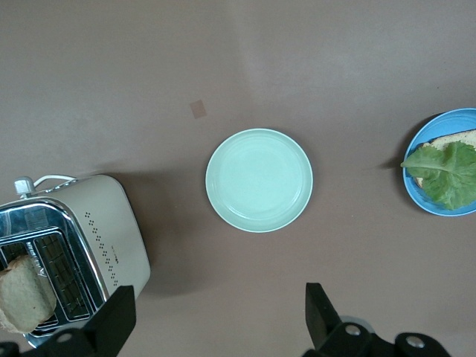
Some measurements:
Expressed in the hand's own frame, the displacement to the bread slice at (27, 294) is 30 centimetres to the left, 12 centimetres down and 24 centimetres forward.
Along its own axes, the gripper should go toward the mint-green plate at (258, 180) by 4 centimetres to the right and 3 centimetres up.
Judging by eye, the mint-green plate is 55 centimetres from the camera.
Moving straight along its axis, the tool tip reaches the level of the toaster after 24 centimetres.
Horizontally, the toaster is offset from the gripper to the left.
